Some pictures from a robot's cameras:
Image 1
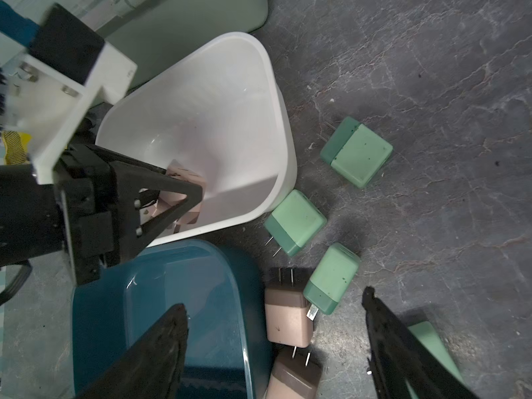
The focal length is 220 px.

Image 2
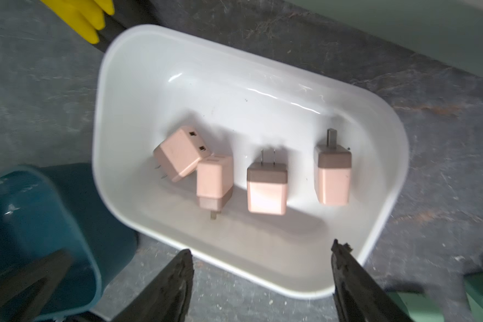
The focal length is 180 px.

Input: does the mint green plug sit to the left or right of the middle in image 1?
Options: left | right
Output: right
